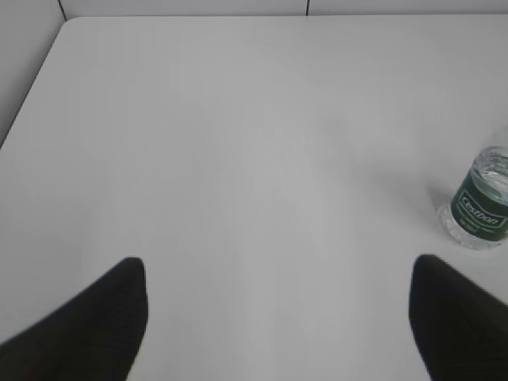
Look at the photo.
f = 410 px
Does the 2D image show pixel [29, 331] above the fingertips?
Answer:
No.
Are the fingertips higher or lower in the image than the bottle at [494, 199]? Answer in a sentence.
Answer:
In the image, the fingertips appear lower than the bottle at [494, 199].
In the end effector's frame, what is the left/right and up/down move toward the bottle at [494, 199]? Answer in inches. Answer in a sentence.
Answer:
Aligning the claw with the bottle at [494, 199] in the end effector's frame takes 7.4 inches to the right and 3.1 inches down.
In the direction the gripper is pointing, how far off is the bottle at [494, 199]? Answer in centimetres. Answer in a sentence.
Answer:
Ignoring sideways offset, the bottle at [494, 199] is ahead of the fingertips along the gripper's axis by 22.3 centimetres.
